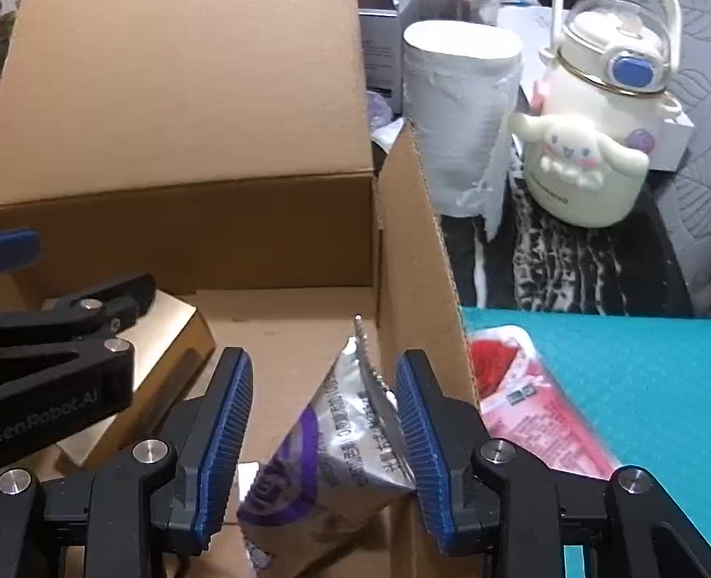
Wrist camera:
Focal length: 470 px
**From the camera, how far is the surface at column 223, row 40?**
approx. 0.209 meters

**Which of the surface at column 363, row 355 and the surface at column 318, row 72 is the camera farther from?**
the surface at column 318, row 72

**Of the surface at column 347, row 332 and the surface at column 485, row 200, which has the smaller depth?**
the surface at column 347, row 332

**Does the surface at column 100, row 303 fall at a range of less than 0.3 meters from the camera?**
yes

